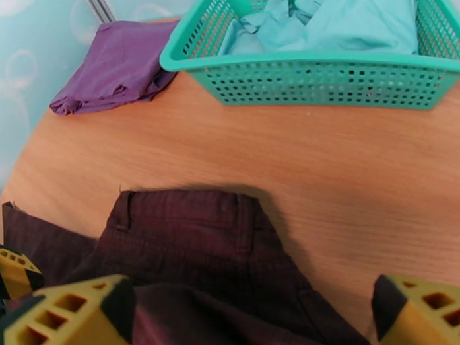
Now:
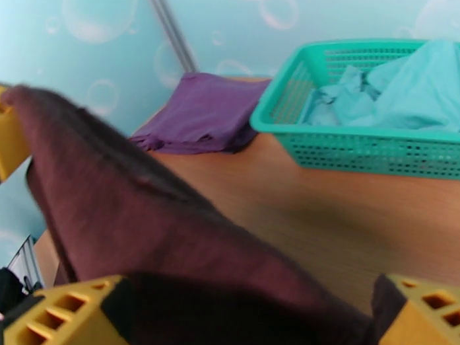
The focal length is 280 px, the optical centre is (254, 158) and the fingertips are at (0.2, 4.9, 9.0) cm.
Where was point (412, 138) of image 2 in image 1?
[354, 61]
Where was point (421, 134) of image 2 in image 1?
[365, 56]
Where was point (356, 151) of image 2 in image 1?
[286, 81]
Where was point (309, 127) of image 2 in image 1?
[228, 57]
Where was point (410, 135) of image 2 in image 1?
[351, 57]
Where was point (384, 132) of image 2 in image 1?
[319, 55]
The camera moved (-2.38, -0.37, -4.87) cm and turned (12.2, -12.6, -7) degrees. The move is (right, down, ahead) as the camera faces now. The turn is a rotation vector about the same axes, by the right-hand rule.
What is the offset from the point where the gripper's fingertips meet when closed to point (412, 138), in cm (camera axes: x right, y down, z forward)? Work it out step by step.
In image 1: (354, 61)
Lens distortion: too large to triangulate
Estimated depth: about 24.7 cm
Right of the camera: about 16.0 cm
Down from the camera: about -2.0 cm
Offset = (right, down, depth) - fingertips = (16.0, -2.0, 24.7) - (0.2, 4.9, 9.0) = (15.8, -6.9, 15.7) cm
Would closing now pinch that exact spot? no
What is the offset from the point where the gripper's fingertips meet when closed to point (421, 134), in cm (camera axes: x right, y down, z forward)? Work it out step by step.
In image 1: (365, 56)
Lens distortion: too large to triangulate
Estimated depth: about 24.3 cm
Right of the camera: about 17.0 cm
Down from the camera: about -2.4 cm
Offset = (right, down, depth) - fingertips = (17.0, -2.4, 24.3) - (0.2, 4.9, 9.0) = (16.8, -7.3, 15.3) cm
Would closing now pinch that exact spot? no
